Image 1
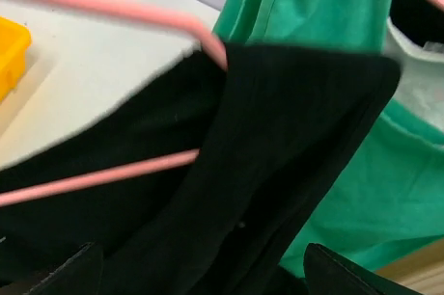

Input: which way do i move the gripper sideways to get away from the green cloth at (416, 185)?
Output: left
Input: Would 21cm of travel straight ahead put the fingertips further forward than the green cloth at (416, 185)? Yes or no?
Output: Yes.
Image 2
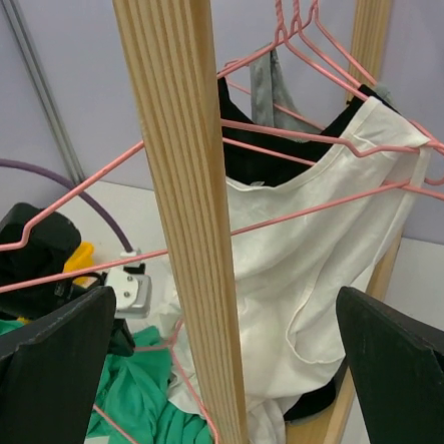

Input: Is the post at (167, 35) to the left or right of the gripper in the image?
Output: left
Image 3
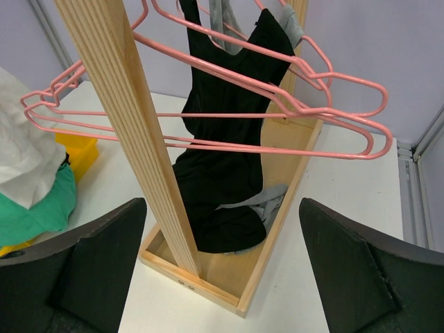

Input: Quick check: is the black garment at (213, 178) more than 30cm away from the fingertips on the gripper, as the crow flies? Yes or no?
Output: Yes.
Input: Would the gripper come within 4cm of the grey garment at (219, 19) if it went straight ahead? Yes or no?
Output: No.
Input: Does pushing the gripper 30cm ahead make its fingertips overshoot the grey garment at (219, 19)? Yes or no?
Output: No.
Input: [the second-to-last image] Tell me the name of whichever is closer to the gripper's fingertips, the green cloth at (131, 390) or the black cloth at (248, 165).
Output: black cloth
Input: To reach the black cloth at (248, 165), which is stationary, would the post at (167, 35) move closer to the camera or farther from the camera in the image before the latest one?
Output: farther
